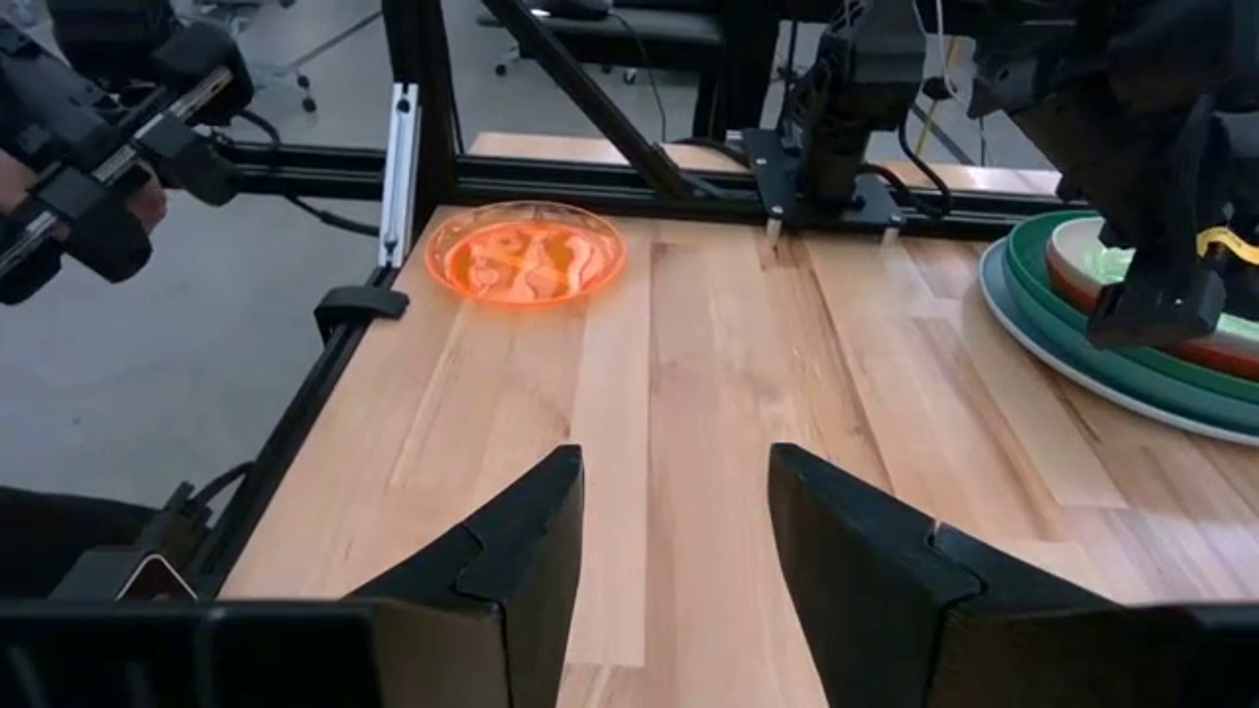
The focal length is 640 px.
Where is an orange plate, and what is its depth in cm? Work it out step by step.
Position in the image: (522, 254)
Edge pixels: (425, 253), (624, 253)
Span in pixels = 624 − 425 = 199 px
Actual span ≈ 15.6 cm
Distance from the camera = focal length × actual span / span in pixels = 640 × 15.6 / 199 = 50.2 cm
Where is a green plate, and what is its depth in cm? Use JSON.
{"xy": [1033, 233], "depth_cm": 49.4}
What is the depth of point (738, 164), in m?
0.656
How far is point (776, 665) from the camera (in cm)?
27.3
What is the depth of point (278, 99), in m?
2.884
